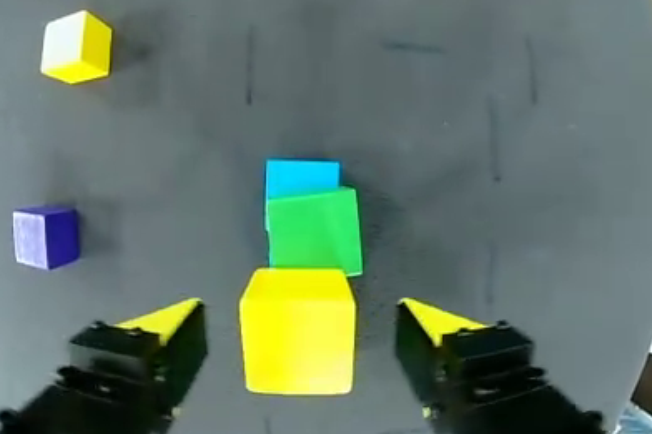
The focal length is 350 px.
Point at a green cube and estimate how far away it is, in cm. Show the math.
Location: (315, 233)
Opposite edges: (270, 237), (358, 231)
Size in the image = √((358 - 270)² + (237 - 231)²) = 88 px
Actual size ≈ 2.9 cm
Depth = focal length × actual size / size in the image = 350 × 2.9 / 88 = 11.5 cm
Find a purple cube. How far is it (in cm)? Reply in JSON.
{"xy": [45, 228], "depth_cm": 14.3}
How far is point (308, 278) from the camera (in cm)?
10.3
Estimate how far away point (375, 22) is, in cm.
16.8
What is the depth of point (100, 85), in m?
0.170
